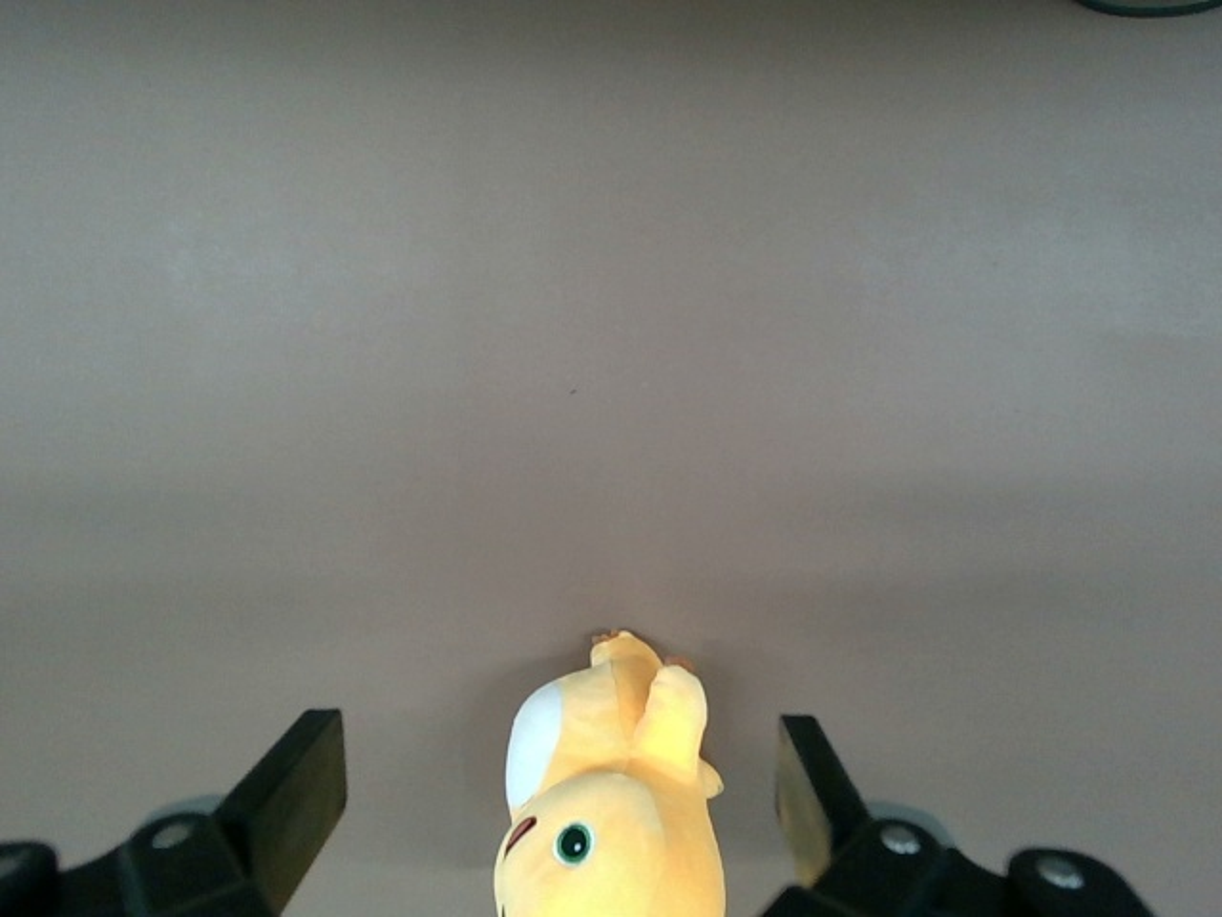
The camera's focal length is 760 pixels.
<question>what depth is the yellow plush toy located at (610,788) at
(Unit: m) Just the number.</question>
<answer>0.454</answer>
